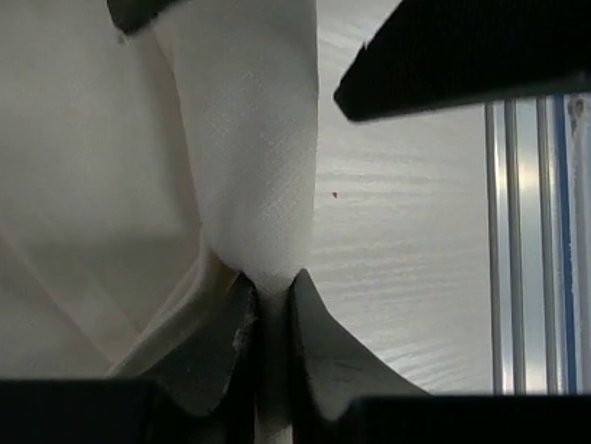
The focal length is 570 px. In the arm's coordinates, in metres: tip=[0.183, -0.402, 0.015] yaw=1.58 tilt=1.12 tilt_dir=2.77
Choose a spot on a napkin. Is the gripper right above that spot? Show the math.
Napkin: at (246, 123)
Spot straight below the gripper: (246, 282)
Offset right in the image ≈ -0.015 m
Offset up in the image ≈ 0.038 m
Image right, in the arm's axes = (cos(yaw), sin(yaw)) = (cos(1.58), sin(1.58)) = (-0.009, 1.000)
Image up, in the arm's axes = (-sin(yaw), cos(yaw)) = (-1.000, -0.009)
Move = offset right × image right + offset up × image up = -0.015 × (-0.009, 1.000) + 0.038 × (-1.000, -0.009) = (-0.038, -0.015) m
Goal = tip + move = (0.183, -0.402) + (-0.038, -0.015) = (0.145, -0.417) m
Distance to move = √((-0.038)² + (-0.015)²) = 0.041 m
Lined up (within 0.02 m)? 0.041 ≥ 0.02, so no
